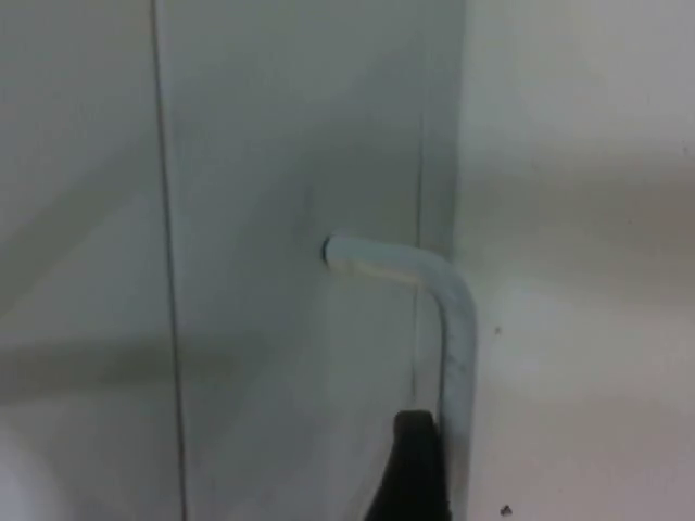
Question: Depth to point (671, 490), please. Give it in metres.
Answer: 0.155 m

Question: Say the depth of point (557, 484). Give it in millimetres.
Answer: 171 mm

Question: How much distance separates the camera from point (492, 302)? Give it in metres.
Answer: 0.171 m

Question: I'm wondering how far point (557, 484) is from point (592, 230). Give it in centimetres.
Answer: 6.6 cm

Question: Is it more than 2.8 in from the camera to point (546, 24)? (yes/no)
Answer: yes

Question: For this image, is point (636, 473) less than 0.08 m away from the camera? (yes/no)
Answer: no

